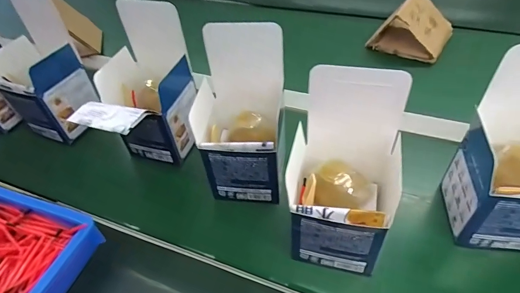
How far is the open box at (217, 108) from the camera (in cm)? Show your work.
Opposite edges: (240, 23), (232, 200)
True span: about 19.1 cm
Span in the image = sqrt((240 - 232)^2 + (200 - 23)^2) = 177 px
Focal length: about 350 px
Distance from the camera = focal length * true span / span in the image = 350 * 19.1 / 177 = 37.8 cm
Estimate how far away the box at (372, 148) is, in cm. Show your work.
Opposite edges: (354, 67), (335, 268)
True span: about 18.4 cm
Span in the image = sqrt((354 - 335)^2 + (268 - 67)^2) = 202 px
Distance from the camera = focal length * true span / span in the image = 350 * 18.4 / 202 = 31.9 cm
